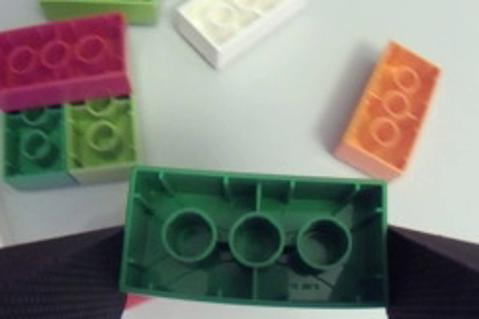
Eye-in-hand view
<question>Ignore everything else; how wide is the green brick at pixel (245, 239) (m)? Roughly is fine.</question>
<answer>I'd put it at 0.03 m.</answer>
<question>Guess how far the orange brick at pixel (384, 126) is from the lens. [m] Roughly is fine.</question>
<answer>It's about 0.20 m away.</answer>
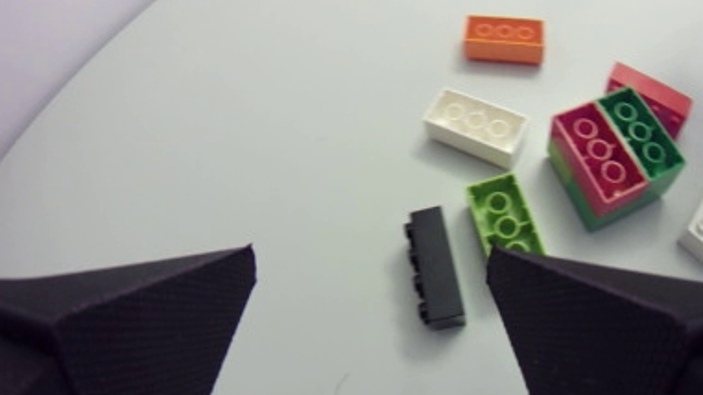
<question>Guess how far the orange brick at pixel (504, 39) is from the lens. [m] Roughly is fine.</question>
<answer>It's about 0.30 m away.</answer>
